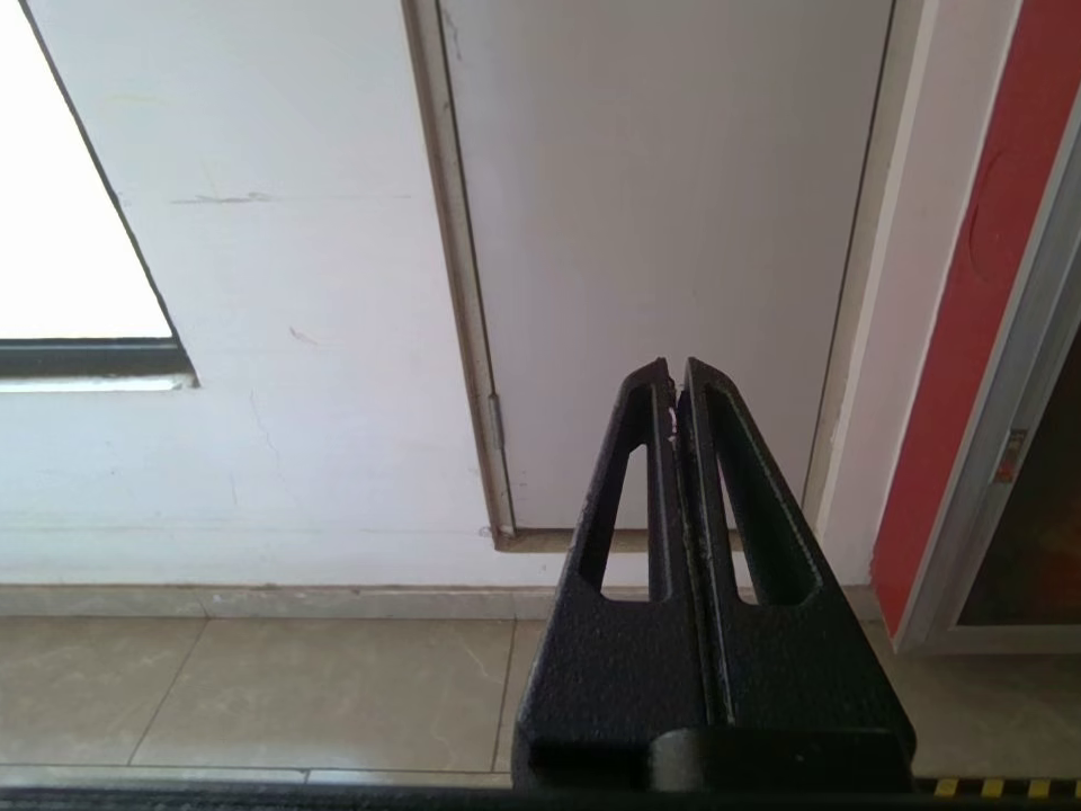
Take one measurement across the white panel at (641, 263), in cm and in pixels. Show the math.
Real size ~ 51.1 cm
Endpoints: (478, 263), (845, 263)
Apparent size = 845 - 478 = 367 px
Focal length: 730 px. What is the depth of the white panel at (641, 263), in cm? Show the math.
Distance from the camera = focal length * real size / apparent size = 730 * 51.1 / 367 = 101.6 cm
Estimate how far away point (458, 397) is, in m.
1.136
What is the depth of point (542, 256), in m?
1.017
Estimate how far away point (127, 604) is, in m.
1.471
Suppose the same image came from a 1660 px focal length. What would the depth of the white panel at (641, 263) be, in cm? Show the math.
Distance from the camera = focal length * real size / apparent size = 1660 * 51.1 / 367 = 231.1 cm
